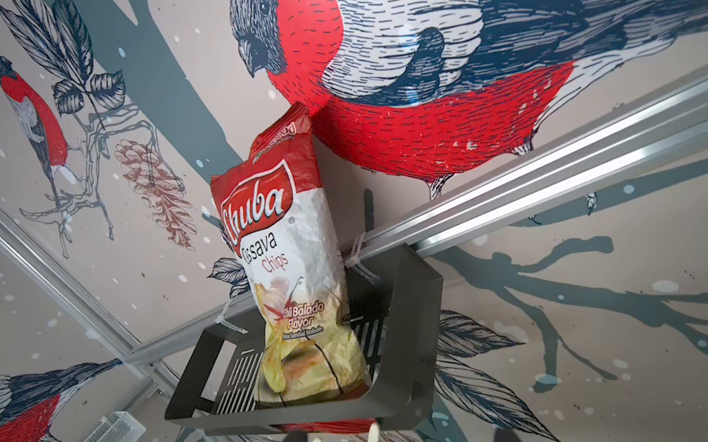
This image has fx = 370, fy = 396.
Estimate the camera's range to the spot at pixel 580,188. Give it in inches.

8.9 inches.

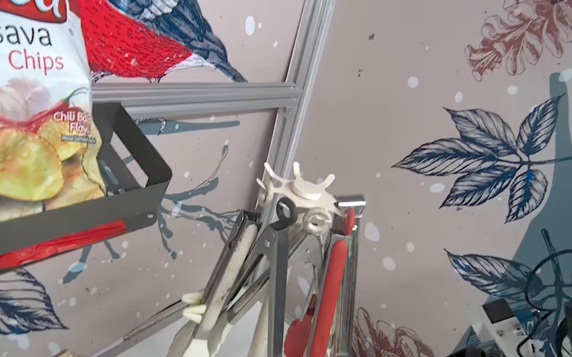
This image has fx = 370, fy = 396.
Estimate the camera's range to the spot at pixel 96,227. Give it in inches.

12.4 inches.

